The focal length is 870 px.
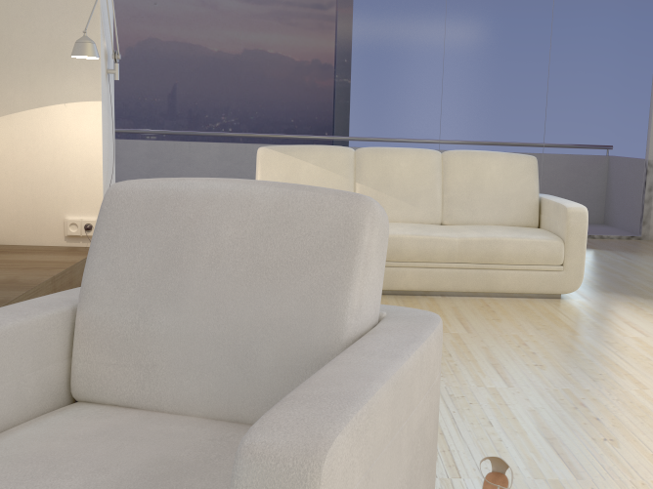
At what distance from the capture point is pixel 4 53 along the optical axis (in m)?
5.48

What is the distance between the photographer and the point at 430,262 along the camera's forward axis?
5.12 meters

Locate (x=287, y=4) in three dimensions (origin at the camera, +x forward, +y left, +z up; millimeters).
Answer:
(14238, 618, 3891)

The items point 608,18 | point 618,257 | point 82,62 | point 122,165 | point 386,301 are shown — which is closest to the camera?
point 386,301

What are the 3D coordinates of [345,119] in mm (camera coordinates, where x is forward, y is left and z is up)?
(8134, -181, 1165)

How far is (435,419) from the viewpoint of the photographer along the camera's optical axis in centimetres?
182

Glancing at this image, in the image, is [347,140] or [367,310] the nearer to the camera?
[367,310]

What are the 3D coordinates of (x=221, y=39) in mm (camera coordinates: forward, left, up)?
(13500, 1604, 3142)

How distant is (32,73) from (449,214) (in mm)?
2759

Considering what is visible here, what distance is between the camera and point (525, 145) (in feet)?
26.9

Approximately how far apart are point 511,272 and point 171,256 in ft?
11.8

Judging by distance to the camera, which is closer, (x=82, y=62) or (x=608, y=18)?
(x=82, y=62)

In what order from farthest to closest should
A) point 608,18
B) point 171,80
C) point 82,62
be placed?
point 171,80 → point 608,18 → point 82,62

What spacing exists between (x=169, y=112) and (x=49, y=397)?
11593 millimetres

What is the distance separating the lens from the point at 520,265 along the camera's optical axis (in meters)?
5.12

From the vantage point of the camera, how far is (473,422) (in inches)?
115

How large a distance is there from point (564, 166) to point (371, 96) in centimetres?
196

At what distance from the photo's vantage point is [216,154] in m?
9.25

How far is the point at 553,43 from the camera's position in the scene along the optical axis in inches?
318

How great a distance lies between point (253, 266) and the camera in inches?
69.2

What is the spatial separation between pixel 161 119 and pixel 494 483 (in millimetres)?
11436

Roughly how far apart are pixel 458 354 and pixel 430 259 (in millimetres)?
1360

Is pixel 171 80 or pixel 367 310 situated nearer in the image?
pixel 367 310
